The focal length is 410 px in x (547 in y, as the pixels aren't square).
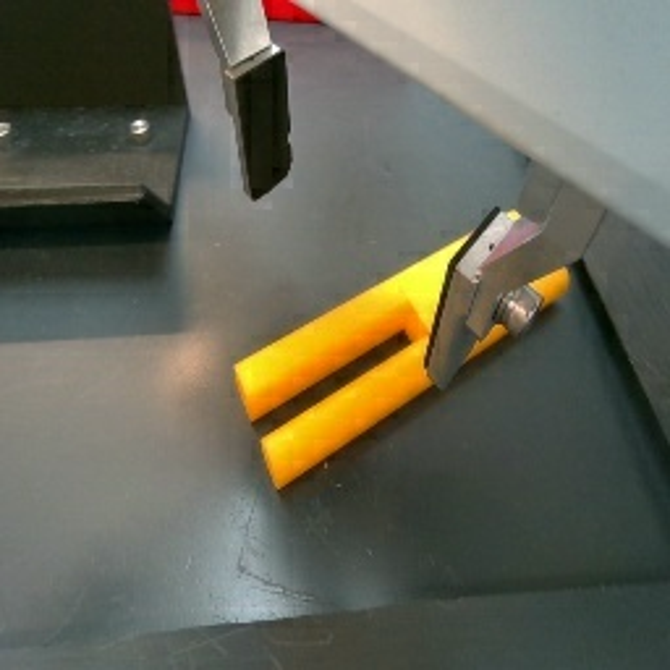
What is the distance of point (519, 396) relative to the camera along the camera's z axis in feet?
0.568

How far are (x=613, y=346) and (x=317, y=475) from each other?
14.1cm

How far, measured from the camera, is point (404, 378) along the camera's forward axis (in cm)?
15.9

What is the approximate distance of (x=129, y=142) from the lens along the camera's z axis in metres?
0.231

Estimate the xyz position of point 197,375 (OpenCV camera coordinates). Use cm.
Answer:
(-5.5, 1.3, 17.2)

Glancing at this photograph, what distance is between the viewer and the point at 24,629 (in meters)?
0.129

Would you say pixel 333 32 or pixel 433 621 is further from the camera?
pixel 333 32

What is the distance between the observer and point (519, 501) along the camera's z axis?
0.501ft

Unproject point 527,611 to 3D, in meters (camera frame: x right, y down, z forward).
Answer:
(0.061, 0.063, 0.124)

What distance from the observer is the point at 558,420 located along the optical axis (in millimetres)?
168

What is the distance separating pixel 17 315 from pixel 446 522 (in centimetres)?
19.6

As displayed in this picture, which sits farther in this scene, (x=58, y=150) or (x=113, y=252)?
(x=58, y=150)

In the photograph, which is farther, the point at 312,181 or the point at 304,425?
the point at 312,181

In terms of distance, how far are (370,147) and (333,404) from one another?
14.3 centimetres

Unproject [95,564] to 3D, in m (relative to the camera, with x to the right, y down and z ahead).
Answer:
(-0.079, 0.059, 0.138)

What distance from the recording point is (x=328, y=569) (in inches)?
5.51

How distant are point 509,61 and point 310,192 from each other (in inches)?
6.72

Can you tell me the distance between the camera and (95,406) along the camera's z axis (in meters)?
0.164

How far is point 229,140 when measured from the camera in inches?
9.69

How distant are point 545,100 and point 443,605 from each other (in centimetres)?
11.0

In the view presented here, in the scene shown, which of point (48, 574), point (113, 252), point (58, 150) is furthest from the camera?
point (58, 150)

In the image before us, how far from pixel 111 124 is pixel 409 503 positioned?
228mm

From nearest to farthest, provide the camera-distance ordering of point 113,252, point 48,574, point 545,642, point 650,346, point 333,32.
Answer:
point 545,642
point 48,574
point 650,346
point 113,252
point 333,32
